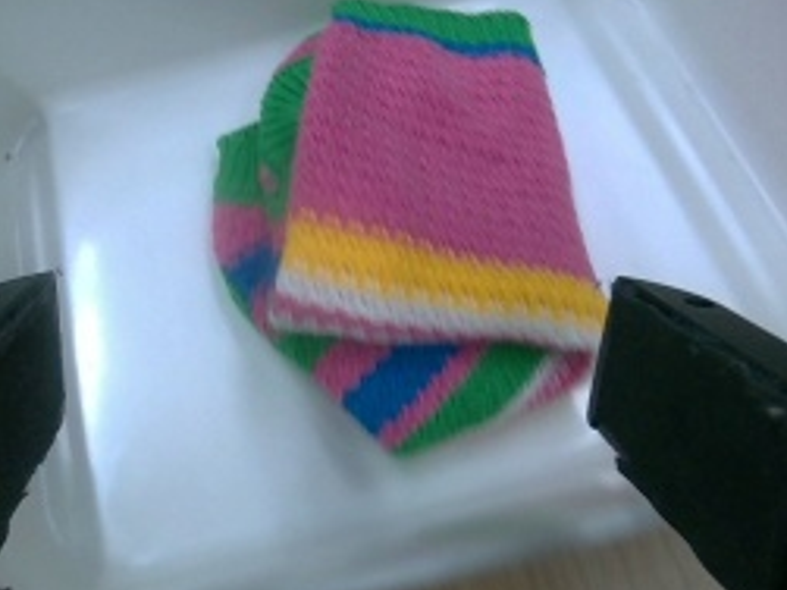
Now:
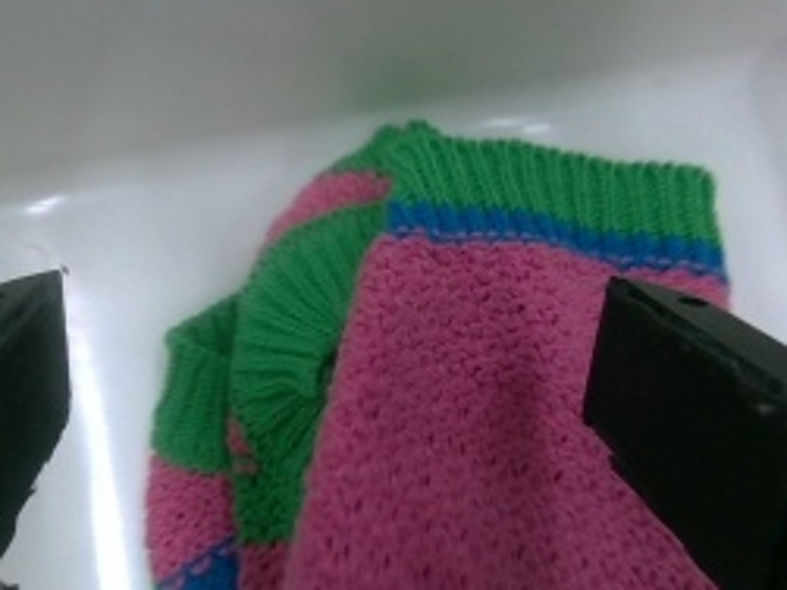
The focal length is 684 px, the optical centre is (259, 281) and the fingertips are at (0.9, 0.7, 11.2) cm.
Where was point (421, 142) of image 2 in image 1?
[352, 1]
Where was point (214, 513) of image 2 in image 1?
[255, 224]
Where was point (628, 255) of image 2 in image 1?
[477, 53]
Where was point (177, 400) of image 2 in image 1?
[227, 170]
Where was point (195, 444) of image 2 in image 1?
[240, 189]
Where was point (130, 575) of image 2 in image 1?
[206, 267]
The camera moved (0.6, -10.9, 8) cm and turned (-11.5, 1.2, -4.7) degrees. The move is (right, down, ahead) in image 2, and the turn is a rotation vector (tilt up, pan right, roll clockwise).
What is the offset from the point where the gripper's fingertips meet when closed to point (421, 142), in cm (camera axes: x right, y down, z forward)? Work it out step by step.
Match in image 1: (352, 1)
Lens distortion: small
Without the rotation = (352, 1) rotated by (11.5, -1.2, 4.7) degrees = (378, -165)
Shift in y = -165 − 142 = -307 px
Pixels from centre = -165 − 281 = -446 px
Depth = (focal length × move down − pixels from centre × move ahead) ÷ shift = (684 × (-10.9) − (-446) × 8) ÷ (-307) = (-7455.6 − (-3568)) ÷ (-307) = -3887.6 ÷ (-307) = 12.7 cm
Right of the camera = (x − centre x) × depth ÷ focal length = (421 − 259) × 12.7 ÷ 684 = 3.0 cm
Down from the camera = (y − centre y) × depth ÷ focal length = (142 − 281) × 12.7 ÷ 684 = -2.6 cm
Offset = (right, down, depth) − fingertips = (3.0, -2.6, 12.7) − (0.9, 0.7, 11.2) = (2.1, -3.3, 1.5) cm
Would closing now pinch that exact spot? no
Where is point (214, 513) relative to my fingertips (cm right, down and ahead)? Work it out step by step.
Match in image 1: (255, 224)
Lens distortion: small
Without the rotation = (255, 224) rotated by (11.5, -1.2, 4.7) degrees = (251, 81)
Shift in y = 81 − 513 = -432 px
Pixels from centre = 81 − 281 = -200 px
Depth = (focal length × move down − pixels from centre × move ahead) ÷ shift = (684 × (-10.9) − (-200) × 8) ÷ (-432) = (-7455.6 − (-1600)) ÷ (-432) = -5855.6 ÷ (-432) = 13.6 cm
Right of the camera = (x − centre x) × depth ÷ focal length = (214 − 259) × 13.6 ÷ 684 = -0.9 cm
Down from the camera = (y − centre y) × depth ÷ focal length = (513 − 281) × 13.6 ÷ 684 = 4.6 cm
Offset = (right, down, depth) − fingertips = (-0.9, 4.6, 13.6) − (0.9, 0.7, 11.2) = (-1.8, 3.9, 2.4) cm
Would closing now pinch that exact spot? no
